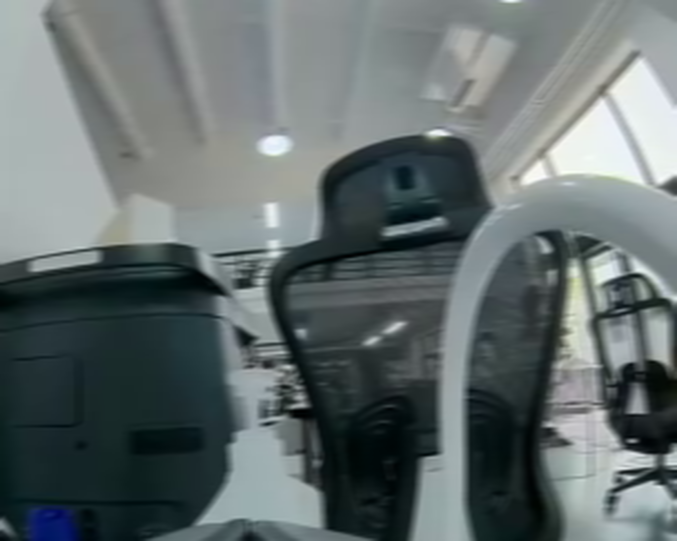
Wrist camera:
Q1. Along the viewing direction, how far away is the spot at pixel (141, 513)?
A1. around 0.37 metres

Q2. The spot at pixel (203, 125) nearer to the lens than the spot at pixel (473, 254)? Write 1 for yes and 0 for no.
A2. 0

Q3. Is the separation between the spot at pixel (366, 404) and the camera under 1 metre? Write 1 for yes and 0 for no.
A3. 1

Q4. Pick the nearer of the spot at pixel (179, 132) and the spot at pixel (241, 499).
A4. the spot at pixel (241, 499)

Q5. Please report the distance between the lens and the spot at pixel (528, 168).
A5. around 6.17 metres

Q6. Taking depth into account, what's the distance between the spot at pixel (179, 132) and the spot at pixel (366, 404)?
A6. around 6.64 metres

